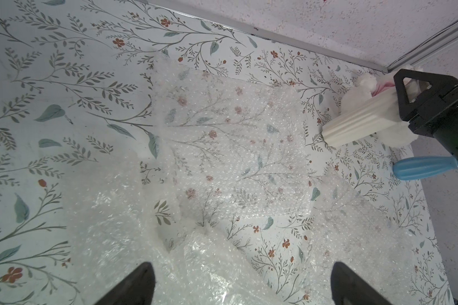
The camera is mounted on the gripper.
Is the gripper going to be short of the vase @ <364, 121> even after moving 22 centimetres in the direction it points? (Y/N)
Y

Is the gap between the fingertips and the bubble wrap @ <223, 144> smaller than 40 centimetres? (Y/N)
Y

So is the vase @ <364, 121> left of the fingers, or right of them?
From what I can see, right.

